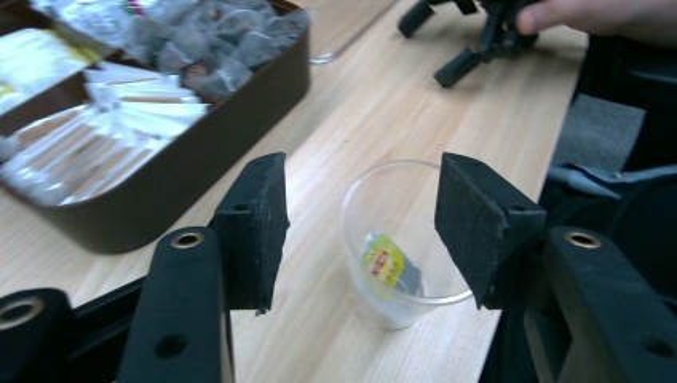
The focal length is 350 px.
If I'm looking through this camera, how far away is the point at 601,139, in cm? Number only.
122.5
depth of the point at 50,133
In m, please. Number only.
0.229
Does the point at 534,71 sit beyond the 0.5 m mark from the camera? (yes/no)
no
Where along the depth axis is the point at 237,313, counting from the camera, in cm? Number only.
21.7
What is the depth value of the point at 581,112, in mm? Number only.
1301
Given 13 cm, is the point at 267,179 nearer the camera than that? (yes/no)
yes
